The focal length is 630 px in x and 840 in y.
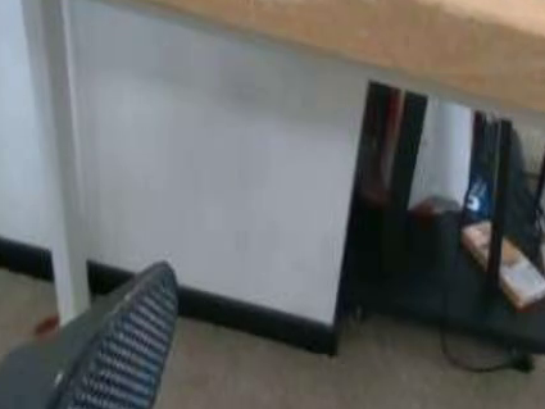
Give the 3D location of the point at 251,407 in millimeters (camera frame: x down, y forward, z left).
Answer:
(243, 1009, 28)

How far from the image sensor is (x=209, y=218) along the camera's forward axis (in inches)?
40.97

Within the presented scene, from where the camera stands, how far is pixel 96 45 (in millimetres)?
958

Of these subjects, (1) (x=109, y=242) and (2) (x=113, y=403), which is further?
(1) (x=109, y=242)

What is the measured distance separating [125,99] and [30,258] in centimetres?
31.6

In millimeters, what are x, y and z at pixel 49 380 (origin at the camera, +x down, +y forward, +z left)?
(17, 88, 29)

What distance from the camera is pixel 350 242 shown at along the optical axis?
1.09m

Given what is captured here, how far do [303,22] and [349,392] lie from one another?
2.960ft

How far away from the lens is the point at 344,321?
3.787 feet

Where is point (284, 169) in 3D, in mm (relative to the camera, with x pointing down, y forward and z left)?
(-38, 972, -22)

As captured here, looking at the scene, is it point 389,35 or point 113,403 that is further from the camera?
point 389,35

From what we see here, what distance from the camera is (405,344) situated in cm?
113.0

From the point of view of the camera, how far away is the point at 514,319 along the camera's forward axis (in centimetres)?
109.2

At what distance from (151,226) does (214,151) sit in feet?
0.53

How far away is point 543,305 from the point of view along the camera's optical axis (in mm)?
1123

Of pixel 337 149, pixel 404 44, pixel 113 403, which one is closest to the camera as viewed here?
pixel 113 403

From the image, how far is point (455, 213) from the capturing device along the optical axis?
128.5 centimetres

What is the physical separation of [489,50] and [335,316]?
90.6 cm

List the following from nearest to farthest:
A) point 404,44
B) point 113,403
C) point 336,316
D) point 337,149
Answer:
point 113,403 → point 404,44 → point 337,149 → point 336,316

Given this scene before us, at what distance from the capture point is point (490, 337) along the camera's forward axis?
1081 millimetres

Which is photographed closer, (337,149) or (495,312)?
(337,149)

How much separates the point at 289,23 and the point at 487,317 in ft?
3.26
